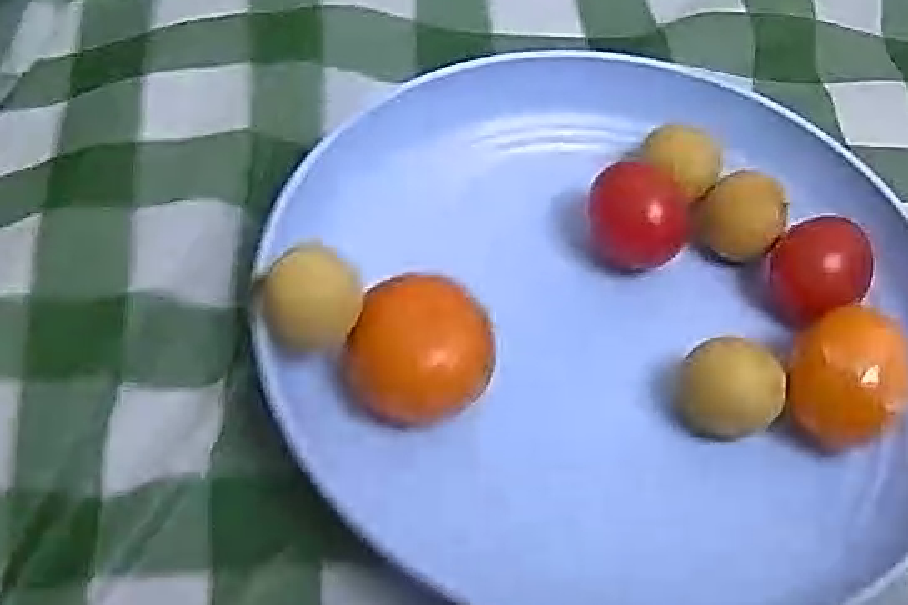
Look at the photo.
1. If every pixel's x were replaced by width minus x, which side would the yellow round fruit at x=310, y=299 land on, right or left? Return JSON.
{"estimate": "right"}
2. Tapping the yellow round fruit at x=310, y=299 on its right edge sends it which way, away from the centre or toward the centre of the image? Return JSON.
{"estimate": "away from the centre"}
